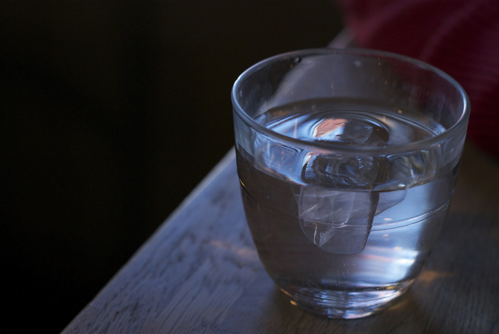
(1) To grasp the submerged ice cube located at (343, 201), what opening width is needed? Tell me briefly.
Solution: Close to 2.8 cm.
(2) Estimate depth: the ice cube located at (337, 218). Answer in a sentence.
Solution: It's about 25.6 cm away.
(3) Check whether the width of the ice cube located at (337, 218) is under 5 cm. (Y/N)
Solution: Y
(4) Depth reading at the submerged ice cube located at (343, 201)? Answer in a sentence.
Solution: I'd estimate 25.2 cm.
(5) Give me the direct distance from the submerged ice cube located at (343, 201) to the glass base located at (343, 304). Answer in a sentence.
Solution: I'd say 5.2 cm.
